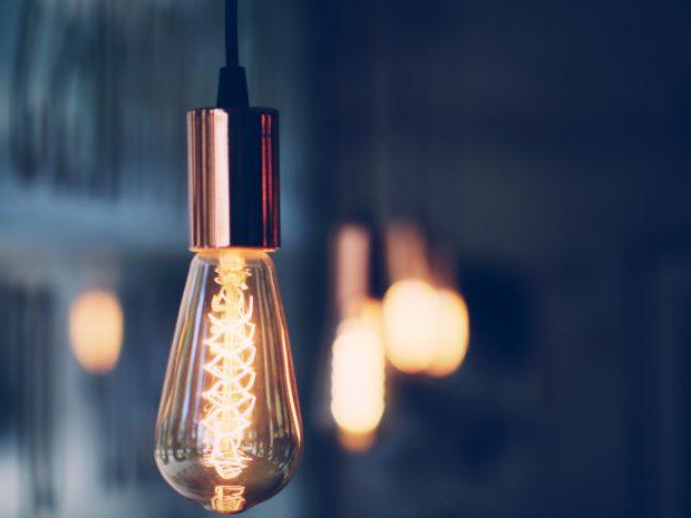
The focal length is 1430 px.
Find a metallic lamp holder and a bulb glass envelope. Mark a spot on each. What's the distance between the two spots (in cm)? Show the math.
Metallic lamp holder: at (234, 178), depth ≈ 59.2 cm
Bulb glass envelope: at (229, 387), depth ≈ 61.9 cm
Gap in the image plane ≈ 8.8 cm
Depth gap = 61.9 − 59.2 = 2.7 cm
Straight-line distance = √(gap in the image plane² + depth gap²) = √(8.8² + 2.7²) = 9.2 cm
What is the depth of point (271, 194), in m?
0.600
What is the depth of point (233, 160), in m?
0.593
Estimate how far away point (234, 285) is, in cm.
62.2
